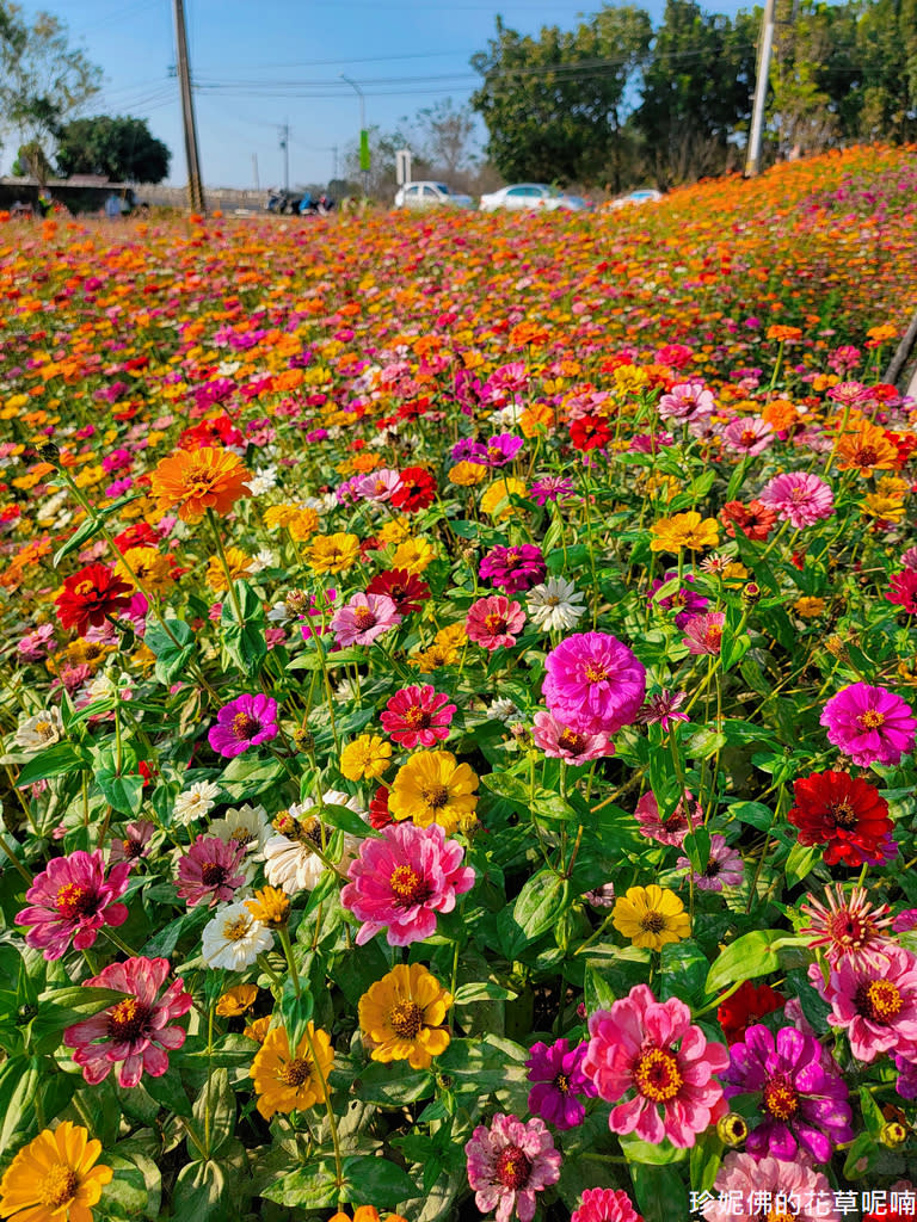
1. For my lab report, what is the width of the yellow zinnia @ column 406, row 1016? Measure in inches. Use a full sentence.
The true width of the yellow zinnia @ column 406, row 1016 is 2.0 in.
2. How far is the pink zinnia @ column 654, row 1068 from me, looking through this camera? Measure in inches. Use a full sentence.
Along the camera's viewing axis, the pink zinnia @ column 654, row 1068 is 14.4 in out.
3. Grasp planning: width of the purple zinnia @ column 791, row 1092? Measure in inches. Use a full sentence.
The physical width of the purple zinnia @ column 791, row 1092 comes out to 2.7 in.
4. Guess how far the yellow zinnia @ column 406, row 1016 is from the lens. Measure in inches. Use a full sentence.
In camera coordinates, the yellow zinnia @ column 406, row 1016 has a depth of 15.3 in.
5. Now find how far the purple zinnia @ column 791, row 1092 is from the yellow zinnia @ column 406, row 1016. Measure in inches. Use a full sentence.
The distance from the yellow zinnia @ column 406, row 1016 to the purple zinnia @ column 791, row 1092 is 7.1 in.
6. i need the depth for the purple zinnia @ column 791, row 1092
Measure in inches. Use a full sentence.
The distance from the camera to the purple zinnia @ column 791, row 1092 comes out to 14.9 in.
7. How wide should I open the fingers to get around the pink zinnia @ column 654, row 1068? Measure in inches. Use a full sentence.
A gripper closing on the pink zinnia @ column 654, row 1068 needs an opening of about 2.8 in.
